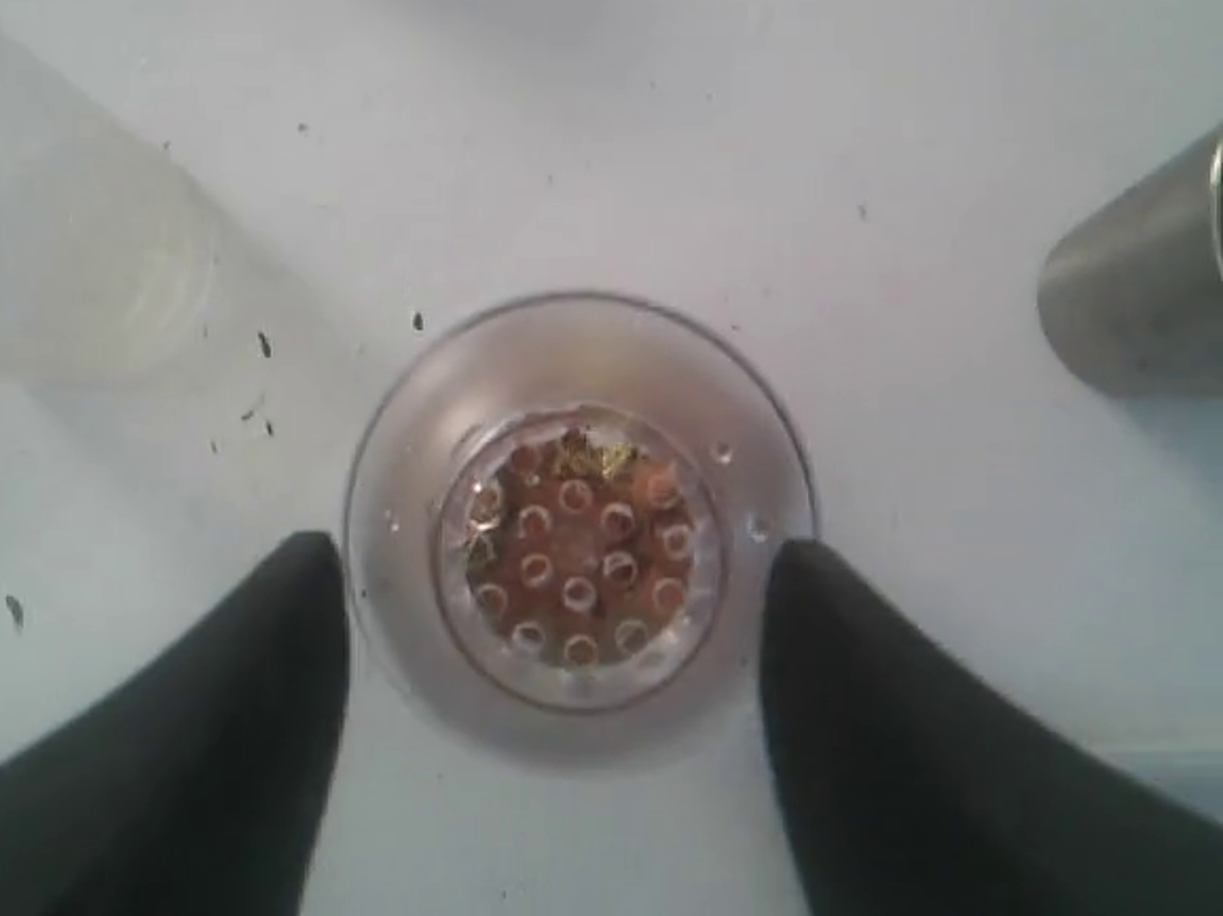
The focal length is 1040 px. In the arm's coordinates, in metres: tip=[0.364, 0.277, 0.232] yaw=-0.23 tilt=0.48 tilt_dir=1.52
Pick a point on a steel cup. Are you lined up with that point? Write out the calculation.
Steel cup: at (1137, 282)
Where the gripper would land: (593, 544)
Gap right in the picture: about 0.141 m
Gap up in the picture: about 0.075 m
Picture right, in the arm's axes = (cos(yaw), sin(yaw)) = (cos(-0.23), sin(-0.23)) = (0.974, -0.228)
Picture up, in the arm's axes = (-sin(yaw), cos(yaw)) = (0.228, 0.974)
Move = gap right * picture right + gap up * picture up = 0.141 * (0.974, -0.228) + 0.075 * (0.228, 0.974) = (0.154, 0.041) m
New position = tip + move = (0.364, 0.277) + (0.154, 0.041) = (0.518, 0.318) m
Length of the move = sqrt(0.154^2 + 0.041^2) = 0.159 m
Lined up (within 0.02 m)? 0.159 >= 0.02, so no
